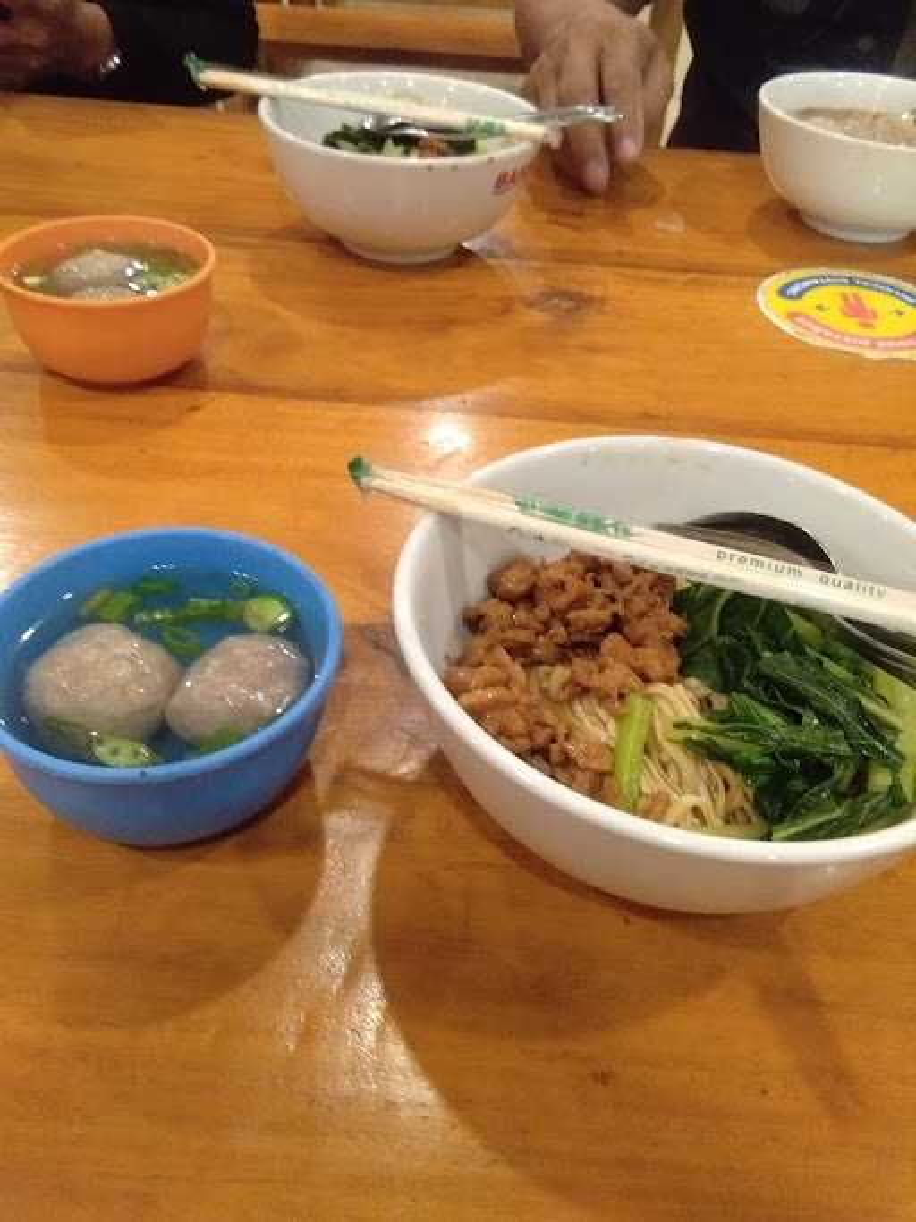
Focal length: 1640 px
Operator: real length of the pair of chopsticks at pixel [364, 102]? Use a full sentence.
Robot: The object referred to as the pair of chopsticks at pixel [364, 102] is roughly 8 inches long.
